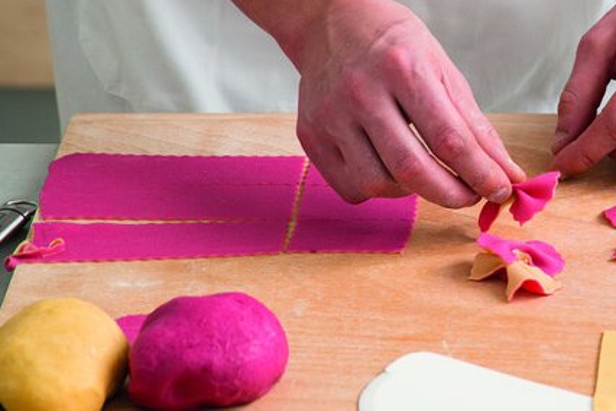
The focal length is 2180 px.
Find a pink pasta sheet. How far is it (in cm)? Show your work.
Pixel: (152, 240)
Endpoints: (7, 261), (285, 232)
Apparent size = √((285 − 7)² + (261 − 232)²) = 280 px
Real size ≈ 17.2 cm
Depth = focal length × real size ÷ apparent size = 2180 × 17.2 ÷ 280 = 133.9 cm
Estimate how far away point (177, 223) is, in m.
1.367
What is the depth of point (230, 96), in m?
1.634
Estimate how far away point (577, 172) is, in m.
1.422
